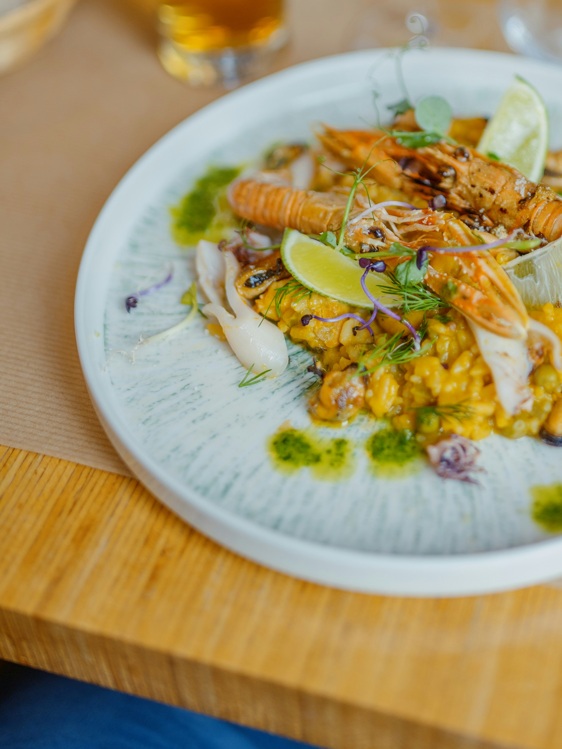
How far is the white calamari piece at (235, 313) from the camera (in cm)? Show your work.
Endpoints: (200, 243), (280, 373)
Physical size ≈ 5.7 cm
Apparent size = √((280 − 200)² + (373 − 243)²) = 153 px
Focal length ≈ 1760 px
Distance = focal length × physical size / apparent size = 1760 × 5.7 / 153 = 65.6 cm
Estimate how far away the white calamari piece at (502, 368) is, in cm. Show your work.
Endpoints: (469, 318), (509, 415)
Physical size ≈ 3.8 cm
Apparent size = √((509 − 469)² + (415 − 318)²) = 105 px
Distance = focal length × physical size / apparent size = 1760 × 3.8 / 105 = 63.7 cm
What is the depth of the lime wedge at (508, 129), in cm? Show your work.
Endpoints: (523, 78), (482, 154)
Physical size ≈ 3.4 cm
Apparent size = √((523 − 482)² + (154 − 78)²) = 86 px
Distance = focal length × physical size / apparent size = 1760 × 3.4 / 86 = 69.6 cm
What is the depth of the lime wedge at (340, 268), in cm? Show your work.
Endpoints: (280, 246), (390, 302)
Physical size ≈ 4.6 cm
Apparent size = √((390 − 280)² + (302 − 246)²) = 123 px
Distance = focal length × physical size / apparent size = 1760 × 4.6 / 123 = 65.8 cm
